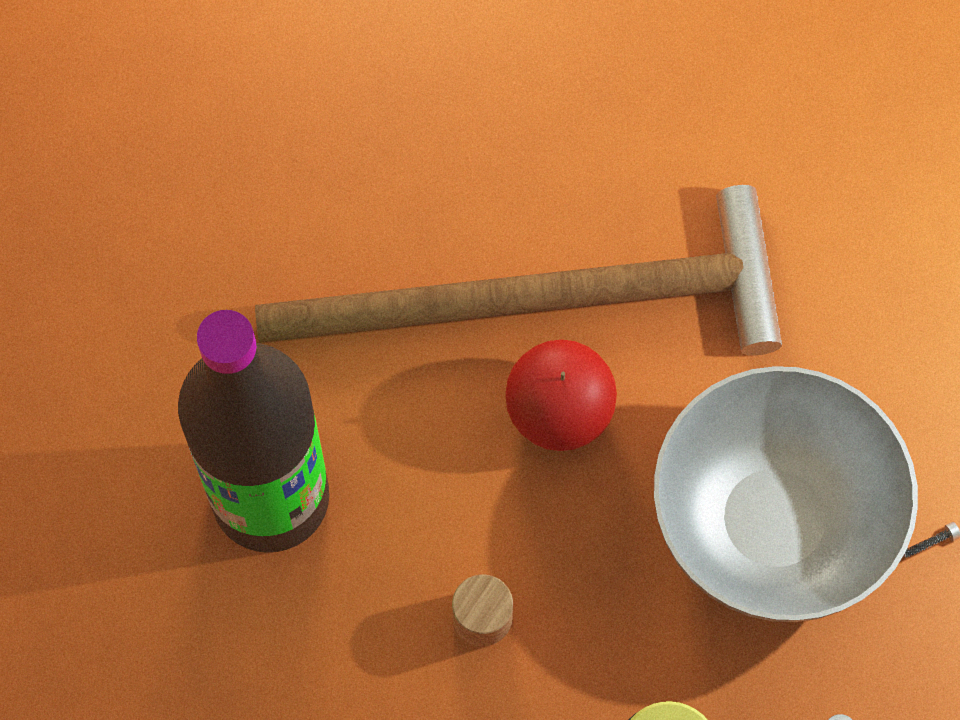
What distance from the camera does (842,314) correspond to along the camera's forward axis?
1.640 metres

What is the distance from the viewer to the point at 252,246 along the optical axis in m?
1.656

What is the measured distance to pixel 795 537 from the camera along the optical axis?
158.6 cm

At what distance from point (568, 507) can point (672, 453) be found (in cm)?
8.1

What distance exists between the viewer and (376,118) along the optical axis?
5.533ft

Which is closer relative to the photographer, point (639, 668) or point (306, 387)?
point (306, 387)

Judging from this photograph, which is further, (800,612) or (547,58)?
(547,58)

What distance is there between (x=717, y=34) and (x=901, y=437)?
331mm

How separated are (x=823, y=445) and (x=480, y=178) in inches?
11.49

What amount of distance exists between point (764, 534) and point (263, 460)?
0.356m

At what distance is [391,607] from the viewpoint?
5.167ft

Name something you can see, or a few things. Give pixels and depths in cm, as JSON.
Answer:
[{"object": "bowl", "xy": [785, 494], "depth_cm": 159.5}, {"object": "bolt", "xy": [935, 539], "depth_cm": 158.1}]

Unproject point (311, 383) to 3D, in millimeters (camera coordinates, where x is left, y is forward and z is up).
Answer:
(110, 1624, -15)

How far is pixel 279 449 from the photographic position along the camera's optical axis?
1409 millimetres

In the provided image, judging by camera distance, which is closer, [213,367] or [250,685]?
[213,367]

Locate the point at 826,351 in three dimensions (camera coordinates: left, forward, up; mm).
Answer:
(-227, 1632, 6)

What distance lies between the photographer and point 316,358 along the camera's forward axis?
1.630 meters

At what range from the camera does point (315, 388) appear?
162.3cm
